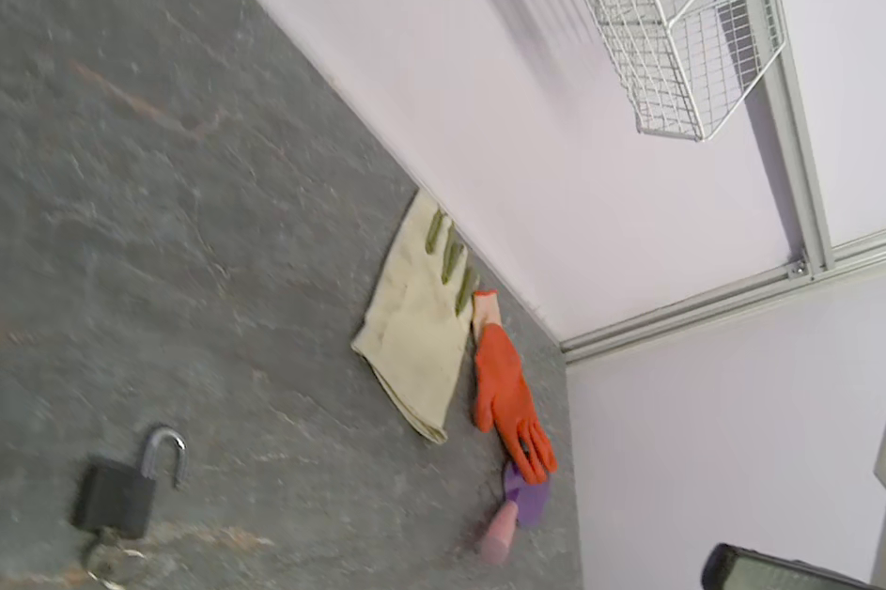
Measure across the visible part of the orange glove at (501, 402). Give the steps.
True span ~ 15.9 cm
Endpoints: (479, 339), (530, 482)
Apparent span = sqrt((530 - 479)**2 + (482 - 339)**2) = 152 px
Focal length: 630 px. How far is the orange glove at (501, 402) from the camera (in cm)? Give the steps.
Depth = focal length * true span / apparent span = 630 * 15.9 / 152 = 65.9 cm
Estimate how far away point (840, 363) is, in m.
0.842
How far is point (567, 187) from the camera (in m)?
0.777
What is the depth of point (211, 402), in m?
0.388
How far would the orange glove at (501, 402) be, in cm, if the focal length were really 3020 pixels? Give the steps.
Depth = focal length * true span / apparent span = 3020 * 15.9 / 152 = 315.9 cm
